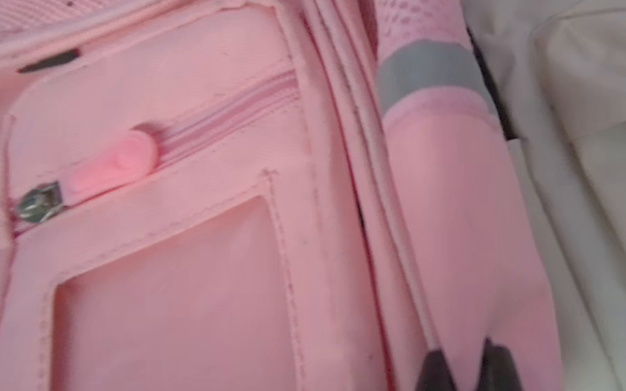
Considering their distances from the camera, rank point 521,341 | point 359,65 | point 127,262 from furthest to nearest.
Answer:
1. point 127,262
2. point 359,65
3. point 521,341

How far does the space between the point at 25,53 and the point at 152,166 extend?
0.198 feet

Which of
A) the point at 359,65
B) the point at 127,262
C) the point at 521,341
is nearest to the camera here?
the point at 521,341

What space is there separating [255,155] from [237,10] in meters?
0.045

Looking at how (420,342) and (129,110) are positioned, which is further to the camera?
(129,110)

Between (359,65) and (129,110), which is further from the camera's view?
(129,110)

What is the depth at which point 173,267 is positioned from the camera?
140 millimetres

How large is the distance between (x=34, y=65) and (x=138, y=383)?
0.101 m

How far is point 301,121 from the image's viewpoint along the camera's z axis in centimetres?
12.8

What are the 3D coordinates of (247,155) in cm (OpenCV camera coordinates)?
(-1.7, -1.1, 13.4)

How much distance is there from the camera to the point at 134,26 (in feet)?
0.537

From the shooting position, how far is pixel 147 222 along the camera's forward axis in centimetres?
14.4

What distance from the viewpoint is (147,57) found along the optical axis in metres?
0.157

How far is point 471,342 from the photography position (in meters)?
0.083

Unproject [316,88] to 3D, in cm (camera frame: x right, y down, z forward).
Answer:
(0.1, -2.7, 12.4)

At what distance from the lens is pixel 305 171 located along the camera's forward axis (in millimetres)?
124

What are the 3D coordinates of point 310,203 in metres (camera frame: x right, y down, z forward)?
(0.000, 0.001, 0.121)

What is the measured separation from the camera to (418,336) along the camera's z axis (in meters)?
0.097

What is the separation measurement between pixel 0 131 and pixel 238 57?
0.270ft

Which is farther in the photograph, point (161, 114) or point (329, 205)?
point (161, 114)

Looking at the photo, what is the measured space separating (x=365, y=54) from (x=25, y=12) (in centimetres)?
12.2

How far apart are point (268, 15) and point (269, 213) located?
0.054m

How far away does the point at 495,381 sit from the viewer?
79 mm
